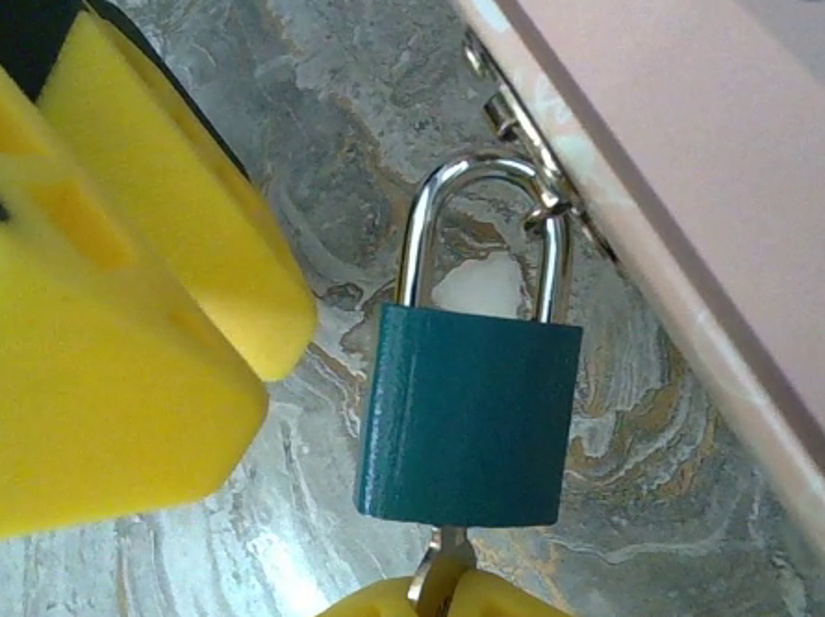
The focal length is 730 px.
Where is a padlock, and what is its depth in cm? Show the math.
Location: (471, 391)
Edge pixels: (381, 325), (579, 352)
Span in pixels = √((579 - 381)² + (352 - 325)²) = 200 px
True span ≈ 2.5 cm
Distance = focal length · true span / span in pixels = 730 · 2.5 / 200 = 9.1 cm
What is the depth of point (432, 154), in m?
0.162
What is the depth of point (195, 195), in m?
0.118
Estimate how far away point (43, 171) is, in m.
0.068
